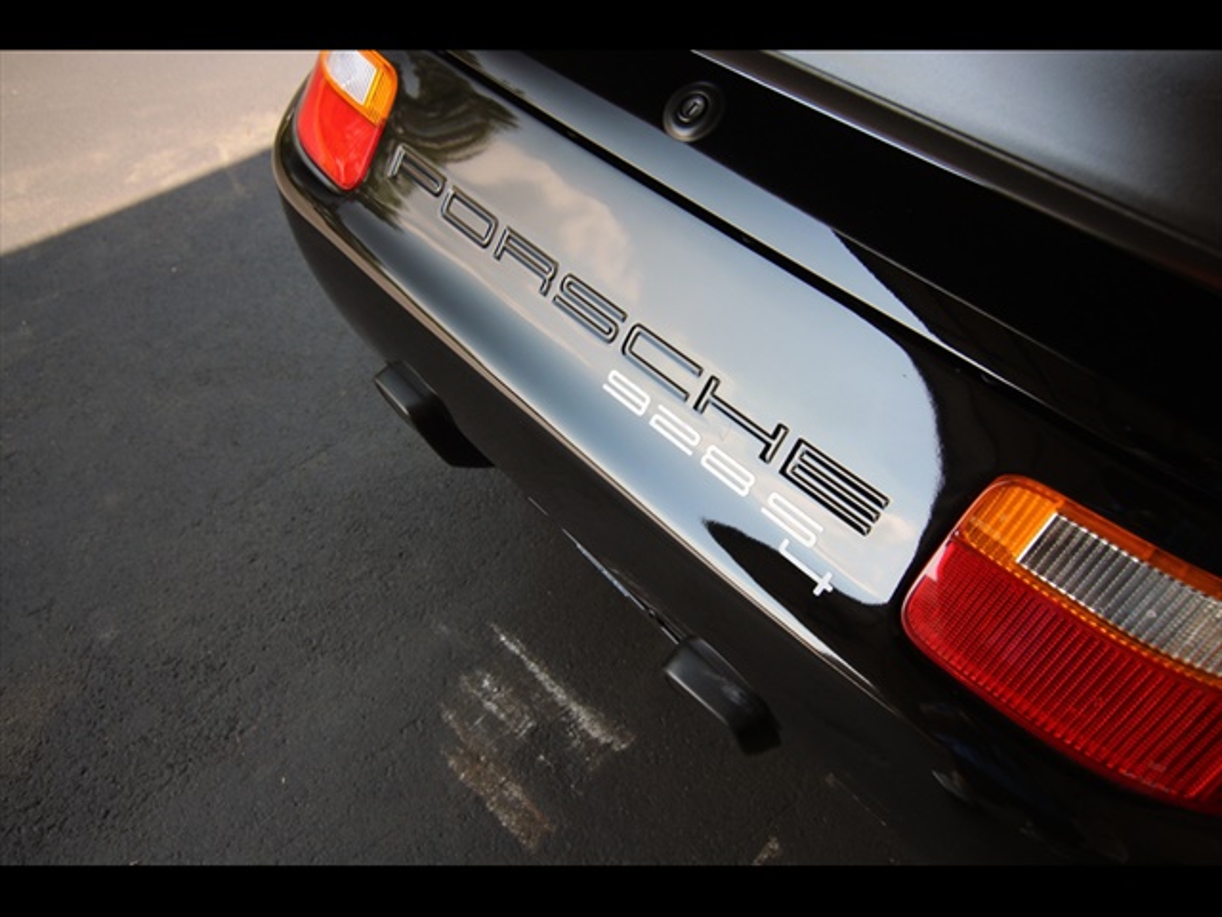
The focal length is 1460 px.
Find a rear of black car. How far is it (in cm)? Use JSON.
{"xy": [833, 381], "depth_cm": 128.4}
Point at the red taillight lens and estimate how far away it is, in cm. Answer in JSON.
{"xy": [1083, 639], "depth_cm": 119.4}
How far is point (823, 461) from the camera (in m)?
1.279
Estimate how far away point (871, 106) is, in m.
1.366
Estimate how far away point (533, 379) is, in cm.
149.5
